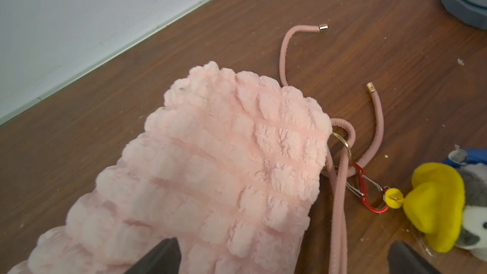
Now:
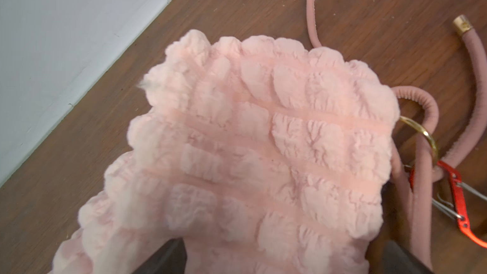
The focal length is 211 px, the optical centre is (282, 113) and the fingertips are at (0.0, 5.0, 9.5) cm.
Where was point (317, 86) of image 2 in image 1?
[286, 108]
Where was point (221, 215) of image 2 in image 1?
[217, 182]
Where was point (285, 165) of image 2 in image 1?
[260, 158]
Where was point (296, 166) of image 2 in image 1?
[268, 158]
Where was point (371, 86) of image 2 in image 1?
[318, 112]
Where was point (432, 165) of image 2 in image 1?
[348, 163]
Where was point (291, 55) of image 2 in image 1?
[271, 87]
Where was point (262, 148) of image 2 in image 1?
[246, 143]
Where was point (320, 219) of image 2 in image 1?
[282, 189]
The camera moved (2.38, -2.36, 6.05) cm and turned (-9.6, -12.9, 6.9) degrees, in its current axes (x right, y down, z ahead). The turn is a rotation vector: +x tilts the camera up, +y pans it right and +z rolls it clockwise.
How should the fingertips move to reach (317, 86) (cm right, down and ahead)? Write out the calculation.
Match in image 1: (286, 108)
Lens distortion: small, but non-square pixels can throw off triangulation
Estimated depth ~ 10.7 cm
Right of the camera = (x - centre x) * depth / focal length = (317 - 282) * 10.7 / 211 = 1.8 cm
Down from the camera = (y - centre y) * depth / focal length = (86 - 113) * 10.7 / 211 = -1.4 cm
From the fingertips = (right, down, depth) - fingertips = (1.8, -1.4, 10.7) - (0.0, 5.0, 9.5) = (1.8, -6.4, 1.2) cm
Between the fingers? no
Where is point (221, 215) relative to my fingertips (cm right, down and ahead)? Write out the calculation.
Match in image 1: (217, 182)
Lens distortion: small
Without the rotation = (217, 182) rotated by (9.6, 12.9, -6.9) degrees = (274, 147)
Parallax in y = 147 - 215 = -68 px
Pixels from centre = 147 - 113 = 34 px
Depth = (focal length * move down - pixels from centre * move ahead) / parallax = (211 * (-2.36) - 34 * 6.05) / (-68) = (-497.96 - 205.7) / (-68) = -703.66 / (-68) = 10.3 cm
Right of the camera ~ -3.0 cm
Down from the camera ~ 4.7 cm
From the fingertips = (right, down, depth) - fingertips = (-3.0, 4.7, 10.3) - (0.0, 5.0, 9.5) = (-3.0, -0.3, 0.8) cm
Between the fingers? maybe
